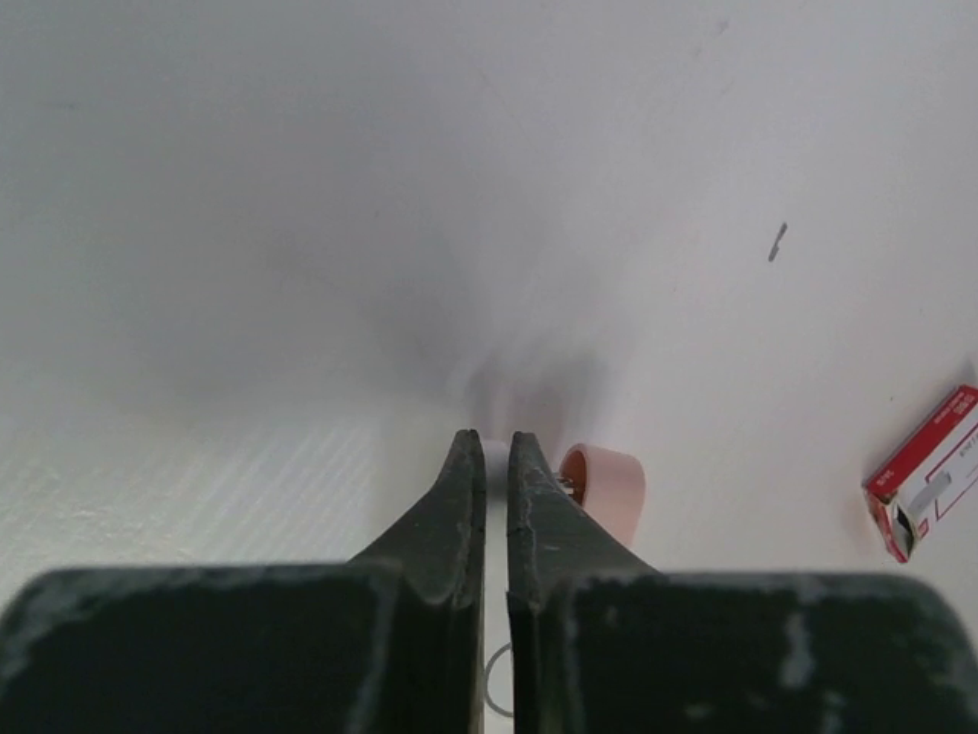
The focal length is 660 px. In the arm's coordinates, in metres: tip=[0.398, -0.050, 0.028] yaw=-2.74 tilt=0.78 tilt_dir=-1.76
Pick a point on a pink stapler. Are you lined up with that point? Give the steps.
Pink stapler: pixel (608, 487)
Spot straight below the gripper: (464, 424)
Gap right in the image ≈ 0.026 m
Gap up in the image ≈ -0.012 m
Image right, in the arm's axes = (cos(yaw), sin(yaw)) = (cos(-2.74), sin(-2.74)) = (-0.920, -0.391)
Image up, in the arm's axes = (-sin(yaw), cos(yaw)) = (0.391, -0.920)
Move = gap right × image right + gap up × image up = 0.026 × (-0.920, -0.391) + (-0.012) × (0.391, -0.920) = (-0.029, 0.001) m
Goal = tip + move = (0.398, -0.050) + (-0.029, 0.001) = (0.369, -0.049) m
Distance to move = √((-0.029)² + 0.001²) = 0.029 m
Lined up (within 0.02 m)? 0.029 ≥ 0.02, so no
